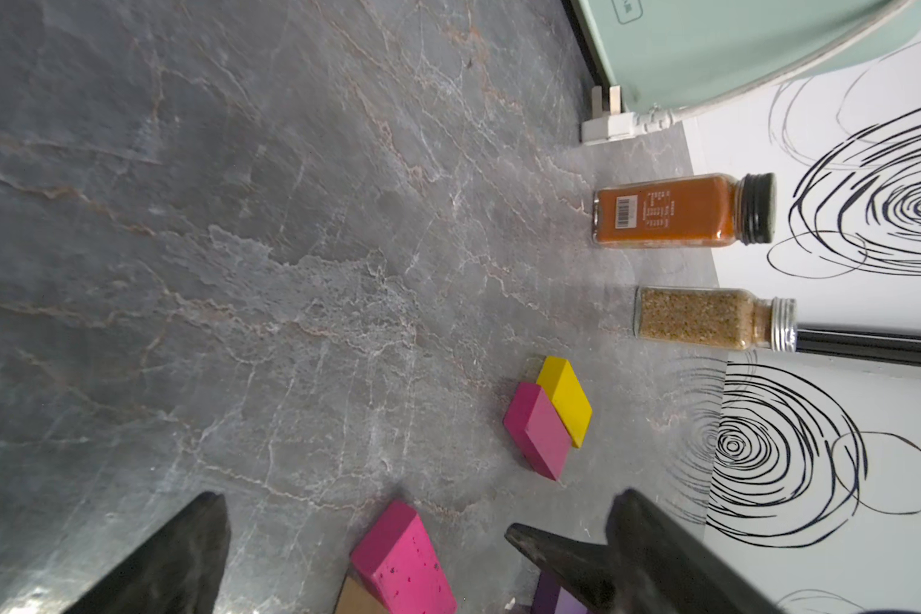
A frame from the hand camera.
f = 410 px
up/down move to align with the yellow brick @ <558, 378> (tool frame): Down by 81 millimeters.
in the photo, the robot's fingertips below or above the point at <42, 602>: Above.
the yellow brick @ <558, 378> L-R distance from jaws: Right by 91 millimeters.
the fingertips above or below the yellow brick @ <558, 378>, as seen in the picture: Below.
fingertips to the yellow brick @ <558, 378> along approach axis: 141 millimeters.
